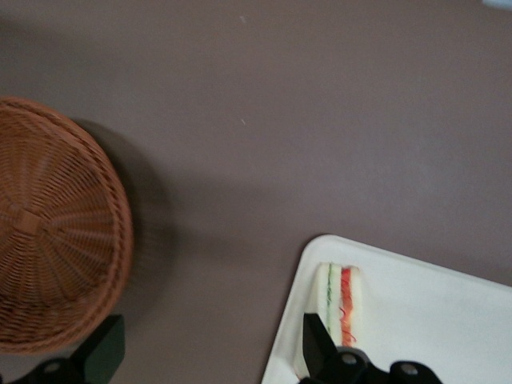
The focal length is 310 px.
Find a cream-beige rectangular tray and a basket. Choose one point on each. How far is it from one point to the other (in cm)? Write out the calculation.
Cream-beige rectangular tray: pixel (440, 318), depth ≈ 37.7 cm
Basket: pixel (66, 235), depth ≈ 38.2 cm
Offset across the image ≈ 47.0 cm
Depth offset = 38.2 − 37.7 = 0.5 cm
Straight-line distance = √(offset across the image² + depth offset²) = √(47.0² + 0.5²) = 47.0 cm
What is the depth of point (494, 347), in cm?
37.5
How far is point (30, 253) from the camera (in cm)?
38.8
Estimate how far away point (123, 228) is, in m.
0.335
